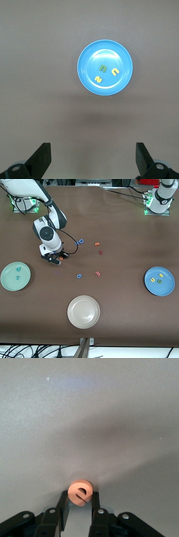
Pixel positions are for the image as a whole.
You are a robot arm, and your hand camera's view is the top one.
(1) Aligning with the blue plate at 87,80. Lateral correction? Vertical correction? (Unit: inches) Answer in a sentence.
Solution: Shift it 1.9 in left and 2.7 in up.
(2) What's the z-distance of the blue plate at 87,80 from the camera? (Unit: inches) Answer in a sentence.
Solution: The camera is 21.1 in from the blue plate at 87,80.
